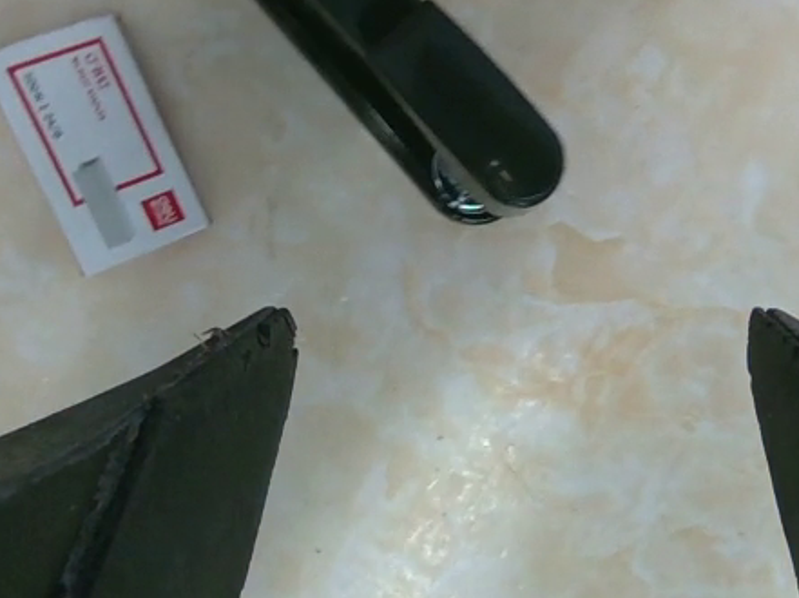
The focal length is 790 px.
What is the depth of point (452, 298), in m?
0.28
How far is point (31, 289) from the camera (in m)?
0.23
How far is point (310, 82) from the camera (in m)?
0.26
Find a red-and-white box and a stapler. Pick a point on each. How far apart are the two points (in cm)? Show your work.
Red-and-white box: at (66, 75), depth ≈ 22.3 cm
Stapler: at (464, 135), depth ≈ 21.5 cm
Difference across the image ≈ 11.7 cm
Depth difference = 22.3 − 21.5 = 0.8 cm
Total distance = √(difference across the image² + depth difference²) = √(11.7² + 0.8²) = 11.7 cm
